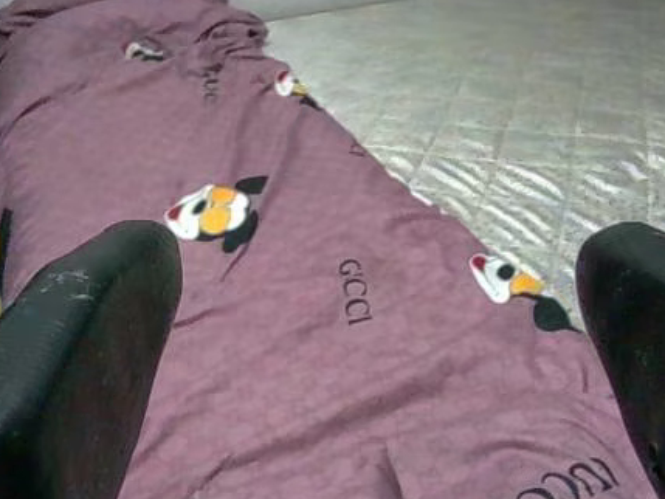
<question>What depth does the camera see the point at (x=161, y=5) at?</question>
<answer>107.0 cm</answer>
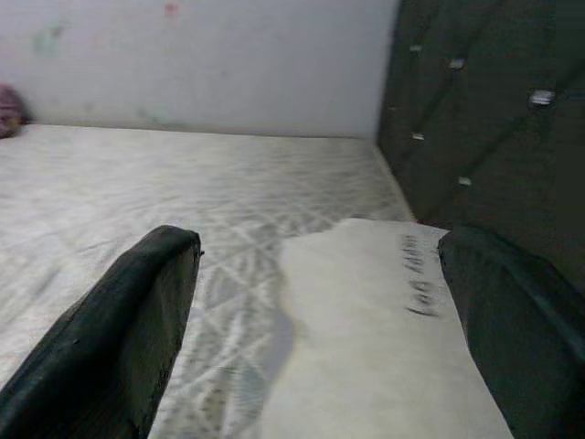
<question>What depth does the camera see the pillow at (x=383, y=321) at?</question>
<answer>37.6 cm</answer>
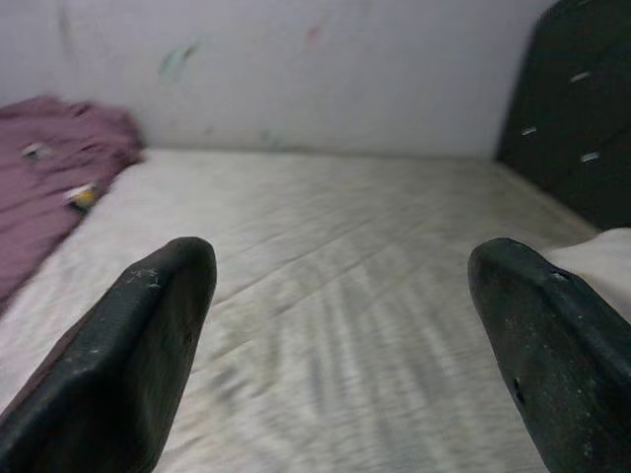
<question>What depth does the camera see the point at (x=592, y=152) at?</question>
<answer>99.7 cm</answer>
